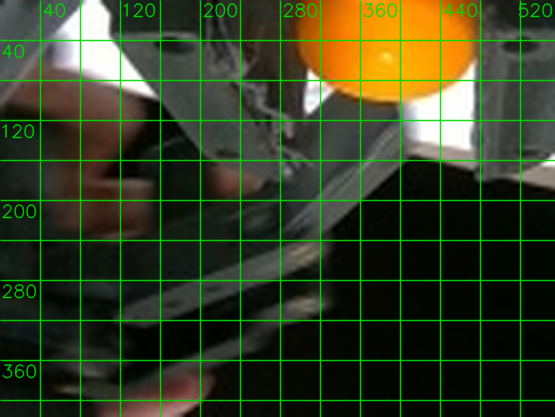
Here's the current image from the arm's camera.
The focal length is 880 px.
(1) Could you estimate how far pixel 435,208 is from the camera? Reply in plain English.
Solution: Maybe 1290 millimetres.
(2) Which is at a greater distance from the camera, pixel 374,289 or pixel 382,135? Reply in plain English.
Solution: Pixel 374,289 is further.
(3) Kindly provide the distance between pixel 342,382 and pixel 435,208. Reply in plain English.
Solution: My estimate is 302 millimetres.
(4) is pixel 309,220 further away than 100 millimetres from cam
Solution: yes
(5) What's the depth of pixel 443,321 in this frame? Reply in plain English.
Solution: Around 1207 millimetres.
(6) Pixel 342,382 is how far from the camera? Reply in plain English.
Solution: The camera is 1143 millimetres from pixel 342,382.
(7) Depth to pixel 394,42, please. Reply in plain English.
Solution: 92 millimetres from the camera.
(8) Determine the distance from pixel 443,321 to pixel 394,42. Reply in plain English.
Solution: Roughly 1149 millimetres in a straight line.
